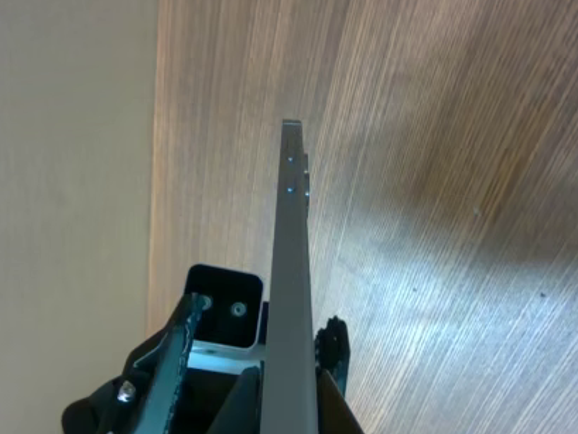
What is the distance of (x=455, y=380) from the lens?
0.372m

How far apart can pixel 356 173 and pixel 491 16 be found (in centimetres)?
14.8

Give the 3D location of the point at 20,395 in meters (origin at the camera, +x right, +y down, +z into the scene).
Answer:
(-0.353, 0.235, 0.597)

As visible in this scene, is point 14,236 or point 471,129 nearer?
point 471,129

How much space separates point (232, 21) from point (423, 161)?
219 millimetres

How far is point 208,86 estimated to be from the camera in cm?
46.6

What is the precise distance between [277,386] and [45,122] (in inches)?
18.13

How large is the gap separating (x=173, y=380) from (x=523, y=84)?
0.259 meters

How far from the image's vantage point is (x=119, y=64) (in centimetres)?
47.9

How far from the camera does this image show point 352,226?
39.6 cm

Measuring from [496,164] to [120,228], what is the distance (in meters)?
0.457

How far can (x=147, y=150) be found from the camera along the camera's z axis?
22.14 inches

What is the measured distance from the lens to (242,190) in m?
0.478

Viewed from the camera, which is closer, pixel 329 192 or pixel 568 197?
pixel 568 197

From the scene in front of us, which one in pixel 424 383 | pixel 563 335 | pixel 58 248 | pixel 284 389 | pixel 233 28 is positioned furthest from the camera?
pixel 58 248

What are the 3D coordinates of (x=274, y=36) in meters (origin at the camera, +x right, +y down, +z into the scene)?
(-0.012, -0.154, 0.392)

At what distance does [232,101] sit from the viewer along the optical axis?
448mm

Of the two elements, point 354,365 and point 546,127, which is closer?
point 546,127

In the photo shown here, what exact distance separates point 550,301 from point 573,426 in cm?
9.4

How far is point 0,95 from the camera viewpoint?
0.408m

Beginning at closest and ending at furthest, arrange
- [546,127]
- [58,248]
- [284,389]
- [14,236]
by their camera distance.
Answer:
1. [284,389]
2. [546,127]
3. [14,236]
4. [58,248]

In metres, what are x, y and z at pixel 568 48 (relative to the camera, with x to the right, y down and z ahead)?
(0.158, -0.095, 0.257)

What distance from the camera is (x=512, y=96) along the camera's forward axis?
283 mm
